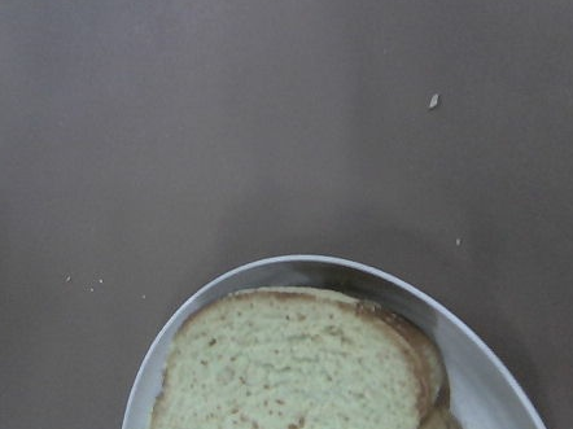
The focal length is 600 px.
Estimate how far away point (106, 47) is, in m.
0.372
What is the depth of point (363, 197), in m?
0.265
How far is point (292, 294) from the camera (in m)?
0.234
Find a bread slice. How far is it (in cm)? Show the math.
Pixel: (298, 386)
Edges: (163, 388), (446, 388)
Size in pixels = 446 - 163 = 283 px
Physical size ≈ 11.5 cm
Distance from the camera = focal length × physical size / size in pixels = 600 × 11.5 / 283 = 24.4 cm
